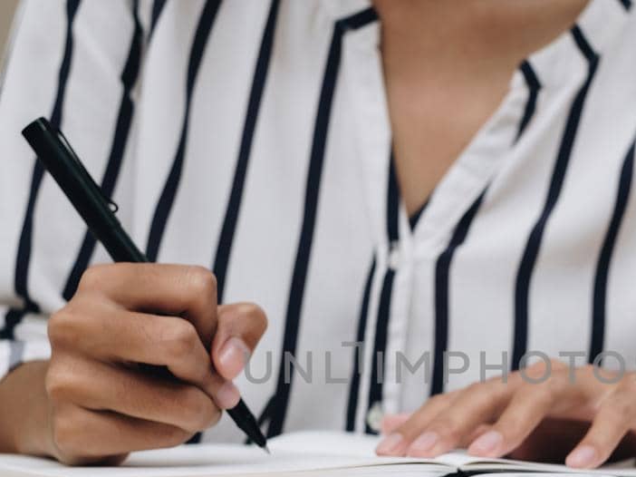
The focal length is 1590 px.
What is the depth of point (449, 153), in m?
0.91
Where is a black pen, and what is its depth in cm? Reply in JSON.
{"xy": [106, 224], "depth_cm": 64.4}
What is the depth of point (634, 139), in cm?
91.2
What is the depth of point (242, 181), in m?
0.91
